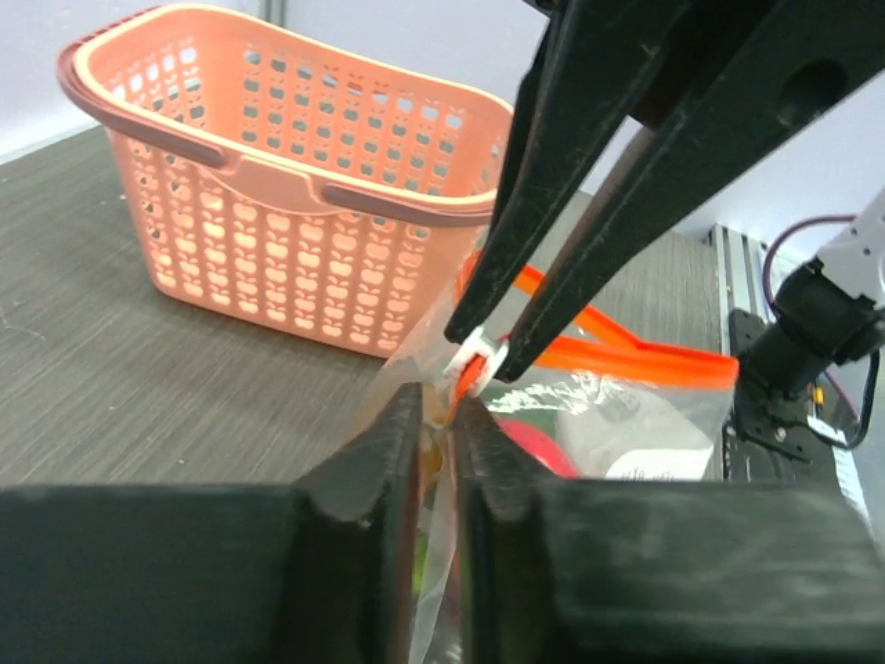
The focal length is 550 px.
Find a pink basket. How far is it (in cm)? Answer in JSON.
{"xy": [309, 180], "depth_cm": 31.1}
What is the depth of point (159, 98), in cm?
40.9
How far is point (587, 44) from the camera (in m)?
0.088
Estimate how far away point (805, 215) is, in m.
0.748
